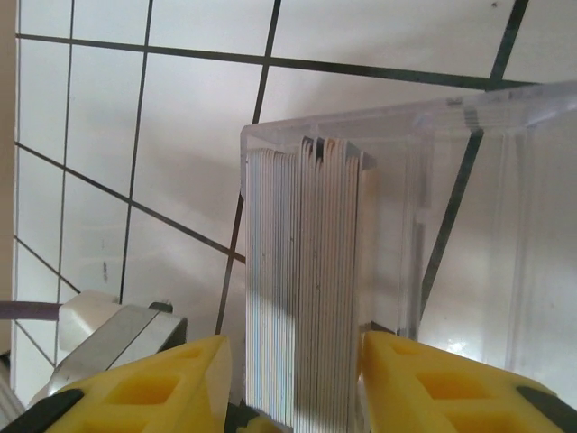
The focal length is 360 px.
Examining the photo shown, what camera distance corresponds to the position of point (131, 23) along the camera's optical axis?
0.229 metres

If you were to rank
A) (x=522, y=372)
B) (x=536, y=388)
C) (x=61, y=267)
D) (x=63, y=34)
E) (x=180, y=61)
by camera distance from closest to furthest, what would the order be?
(x=536, y=388) < (x=522, y=372) < (x=180, y=61) < (x=63, y=34) < (x=61, y=267)

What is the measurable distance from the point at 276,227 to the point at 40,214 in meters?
0.333

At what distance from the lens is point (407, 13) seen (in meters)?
0.131

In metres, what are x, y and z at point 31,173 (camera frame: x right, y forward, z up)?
(-0.248, 0.340, 0.045)

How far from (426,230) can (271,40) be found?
112 millimetres

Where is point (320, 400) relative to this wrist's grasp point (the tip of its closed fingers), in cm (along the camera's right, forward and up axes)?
(0.7, 0.2, -1.4)

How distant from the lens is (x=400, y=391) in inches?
2.50

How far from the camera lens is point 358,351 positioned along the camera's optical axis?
0.090 m

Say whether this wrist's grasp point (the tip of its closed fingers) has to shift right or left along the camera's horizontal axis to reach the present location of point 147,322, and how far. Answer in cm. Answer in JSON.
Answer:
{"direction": "left", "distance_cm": 5.0}

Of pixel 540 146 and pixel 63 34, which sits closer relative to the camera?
pixel 540 146

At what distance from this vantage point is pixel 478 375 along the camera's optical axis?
0.219 ft

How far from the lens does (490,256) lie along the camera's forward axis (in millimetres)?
123

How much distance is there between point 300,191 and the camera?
9.2 centimetres

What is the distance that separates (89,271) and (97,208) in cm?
5.6

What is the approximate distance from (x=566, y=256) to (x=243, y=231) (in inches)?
5.32

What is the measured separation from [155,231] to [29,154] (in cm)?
20.6

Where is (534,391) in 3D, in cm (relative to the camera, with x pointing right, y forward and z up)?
(4.3, 6.1, -3.0)

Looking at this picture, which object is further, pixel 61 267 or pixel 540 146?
pixel 61 267

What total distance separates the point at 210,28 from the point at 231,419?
19.3 cm

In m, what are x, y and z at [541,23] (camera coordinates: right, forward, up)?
(0.078, 0.109, 0.061)

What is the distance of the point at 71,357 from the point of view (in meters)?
0.099

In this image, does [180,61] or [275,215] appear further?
[180,61]

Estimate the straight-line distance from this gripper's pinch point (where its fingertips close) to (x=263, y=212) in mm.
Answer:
39

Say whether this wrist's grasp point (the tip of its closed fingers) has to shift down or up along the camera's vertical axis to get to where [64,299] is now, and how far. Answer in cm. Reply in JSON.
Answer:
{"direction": "down", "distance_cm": 3.7}

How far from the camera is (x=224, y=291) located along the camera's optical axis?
0.201m

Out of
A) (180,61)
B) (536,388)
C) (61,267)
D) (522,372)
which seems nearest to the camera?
(536,388)
